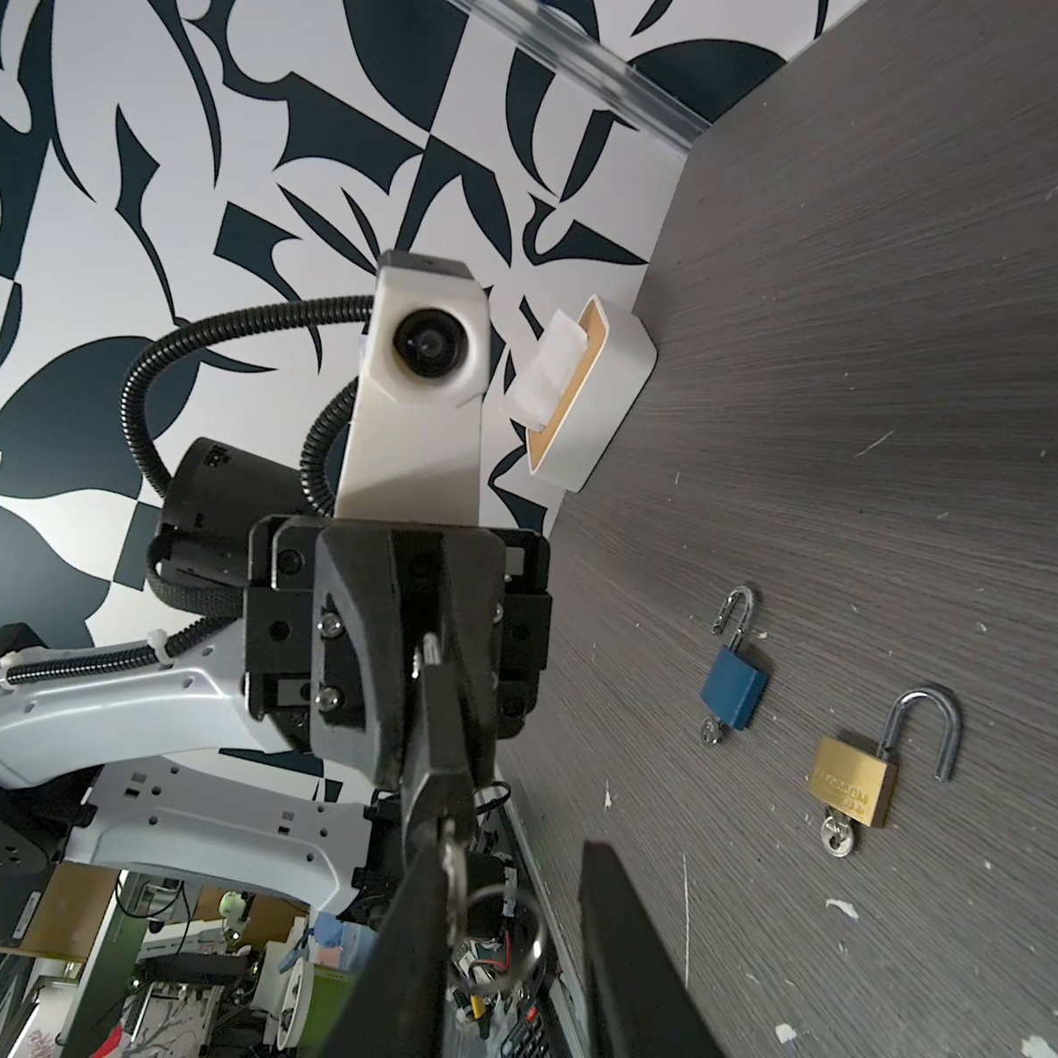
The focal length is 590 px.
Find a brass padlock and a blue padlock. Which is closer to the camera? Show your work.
Brass padlock: pixel (851, 780), depth ~ 26.4 cm
Blue padlock: pixel (733, 685), depth ~ 34.3 cm
Comparison: 26.4 < 34.3
Closer to the camera: brass padlock
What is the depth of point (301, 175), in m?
0.667
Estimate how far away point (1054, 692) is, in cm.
21.3
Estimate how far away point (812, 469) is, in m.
0.358
